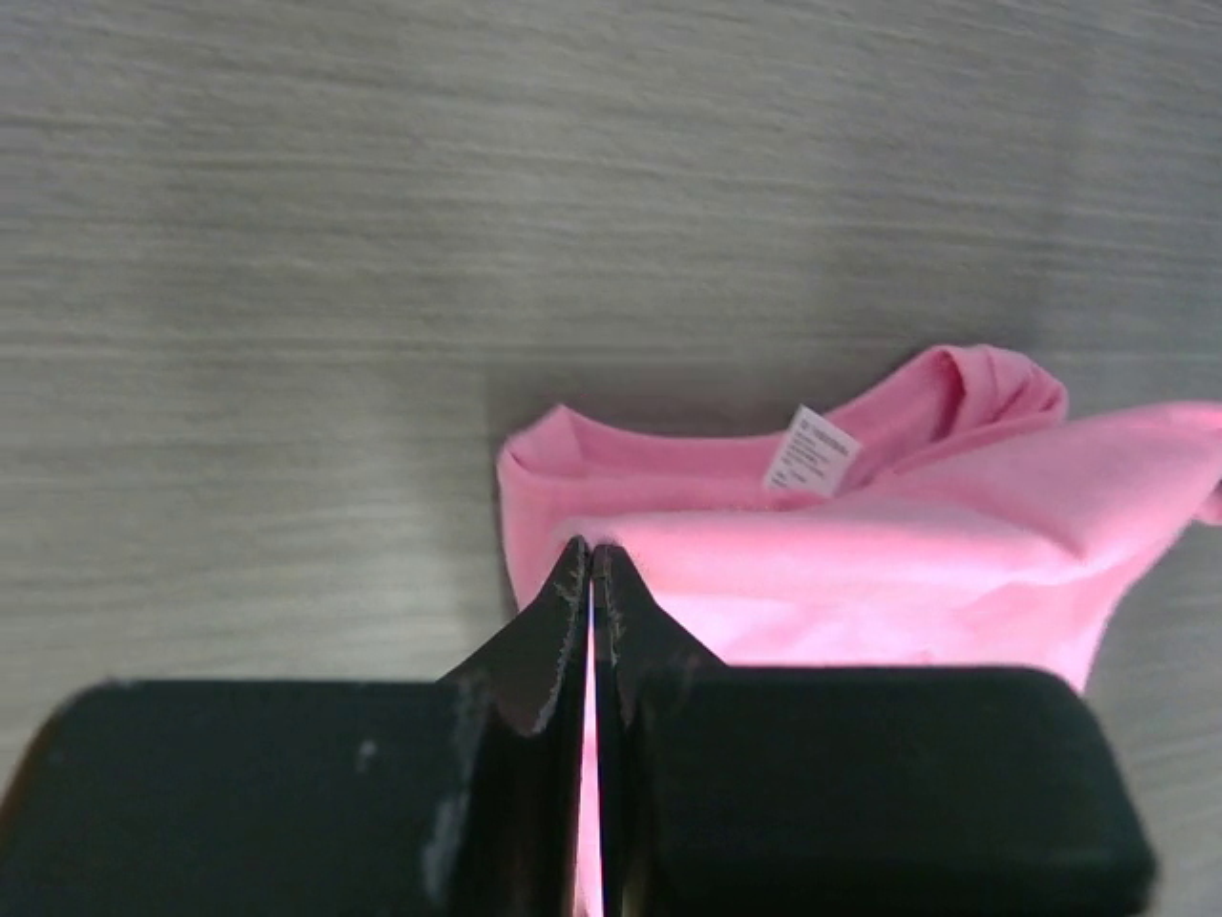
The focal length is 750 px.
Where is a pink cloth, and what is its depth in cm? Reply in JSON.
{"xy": [986, 533], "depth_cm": 19.3}
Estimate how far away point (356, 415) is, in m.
0.226
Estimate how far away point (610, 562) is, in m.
0.130
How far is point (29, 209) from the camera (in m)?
0.189
